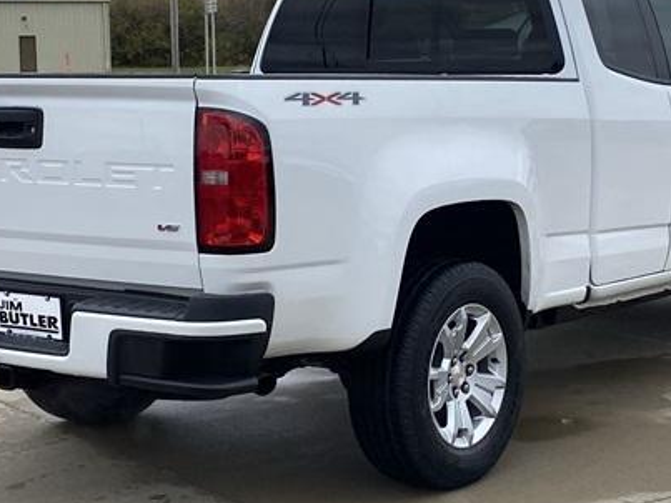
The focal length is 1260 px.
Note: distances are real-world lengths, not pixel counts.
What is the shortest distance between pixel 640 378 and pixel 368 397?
2.40m

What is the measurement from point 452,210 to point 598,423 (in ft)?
4.91

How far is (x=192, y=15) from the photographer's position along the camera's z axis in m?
65.7

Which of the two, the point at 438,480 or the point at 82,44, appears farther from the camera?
the point at 82,44

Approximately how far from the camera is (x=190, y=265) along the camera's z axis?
3.90 metres

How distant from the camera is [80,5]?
60.0 meters

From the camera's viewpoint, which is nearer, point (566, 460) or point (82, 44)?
point (566, 460)

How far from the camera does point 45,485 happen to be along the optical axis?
497cm

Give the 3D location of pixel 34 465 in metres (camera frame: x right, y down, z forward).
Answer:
(-1.23, 0.87, 5.22)

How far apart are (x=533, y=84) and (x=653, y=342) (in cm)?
275

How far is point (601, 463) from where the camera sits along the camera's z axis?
499 centimetres

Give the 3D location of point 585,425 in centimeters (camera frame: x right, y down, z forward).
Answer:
(109, 76, 553)

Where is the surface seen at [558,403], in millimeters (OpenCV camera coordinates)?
(1037, 707, 5894)

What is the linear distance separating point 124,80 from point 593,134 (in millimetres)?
2046

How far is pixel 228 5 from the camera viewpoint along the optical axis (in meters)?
59.8

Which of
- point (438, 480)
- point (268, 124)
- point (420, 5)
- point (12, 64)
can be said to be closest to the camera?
point (268, 124)

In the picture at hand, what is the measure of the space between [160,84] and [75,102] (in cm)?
35

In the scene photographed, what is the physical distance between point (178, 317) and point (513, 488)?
5.25 ft

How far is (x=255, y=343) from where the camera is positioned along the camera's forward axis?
3.90 meters

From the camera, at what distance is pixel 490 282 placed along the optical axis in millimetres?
4690

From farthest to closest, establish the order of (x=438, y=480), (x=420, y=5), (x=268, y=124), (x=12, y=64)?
(x=12, y=64)
(x=420, y=5)
(x=438, y=480)
(x=268, y=124)

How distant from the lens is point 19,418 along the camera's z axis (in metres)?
5.86
